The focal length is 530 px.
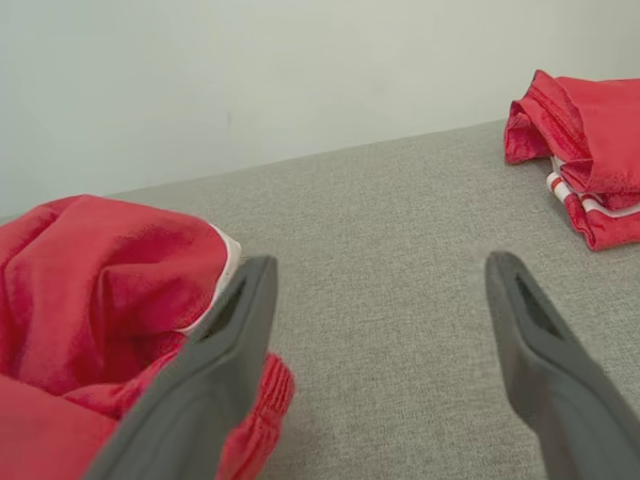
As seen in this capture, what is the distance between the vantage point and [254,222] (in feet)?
1.18

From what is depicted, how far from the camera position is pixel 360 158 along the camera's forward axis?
424 mm

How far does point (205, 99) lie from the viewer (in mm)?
637

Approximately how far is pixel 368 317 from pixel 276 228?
114 millimetres

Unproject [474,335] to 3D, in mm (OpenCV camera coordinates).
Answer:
(68, 42, 223)

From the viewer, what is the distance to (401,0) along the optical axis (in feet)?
1.87

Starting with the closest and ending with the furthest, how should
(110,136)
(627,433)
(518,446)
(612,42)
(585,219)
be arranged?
1. (627,433)
2. (518,446)
3. (585,219)
4. (612,42)
5. (110,136)

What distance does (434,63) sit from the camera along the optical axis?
59.8cm

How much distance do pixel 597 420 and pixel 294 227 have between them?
0.908ft

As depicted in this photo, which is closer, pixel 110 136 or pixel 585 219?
pixel 585 219

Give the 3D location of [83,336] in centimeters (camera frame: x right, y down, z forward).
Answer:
(-8.5, 3.5, 20.2)

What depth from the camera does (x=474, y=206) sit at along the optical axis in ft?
1.02

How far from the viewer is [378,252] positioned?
0.952 ft

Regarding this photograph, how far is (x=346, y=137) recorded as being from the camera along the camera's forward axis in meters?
0.65

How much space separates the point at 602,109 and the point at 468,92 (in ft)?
1.08

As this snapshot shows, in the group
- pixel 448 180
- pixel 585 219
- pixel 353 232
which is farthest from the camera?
pixel 448 180

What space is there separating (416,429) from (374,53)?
495mm

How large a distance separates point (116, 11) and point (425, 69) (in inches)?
13.34

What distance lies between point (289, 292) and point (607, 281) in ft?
0.52

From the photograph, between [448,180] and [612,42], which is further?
[612,42]

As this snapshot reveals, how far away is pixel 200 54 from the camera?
24.13 inches

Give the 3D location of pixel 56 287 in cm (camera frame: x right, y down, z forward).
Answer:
(-9.8, 1.8, 21.0)

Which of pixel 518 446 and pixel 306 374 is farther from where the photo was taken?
pixel 306 374
